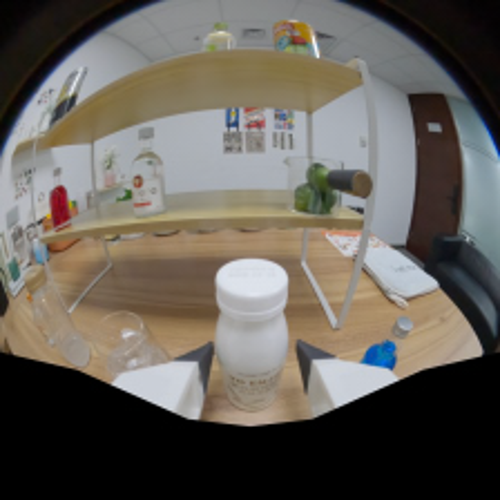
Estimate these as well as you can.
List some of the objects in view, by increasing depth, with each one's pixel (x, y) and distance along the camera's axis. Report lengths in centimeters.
1. clear glass bottle with cork: [385, 353], 12.9 cm
2. green fruit: [318, 175], 15.8 cm
3. clear glass cup: [123, 340], 16.1 cm
4. green fruit: [329, 199], 16.7 cm
5. clear glass cup: [309, 193], 16.8 cm
6. green fruit: [306, 199], 17.1 cm
7. white cloth bag: [393, 273], 33.0 cm

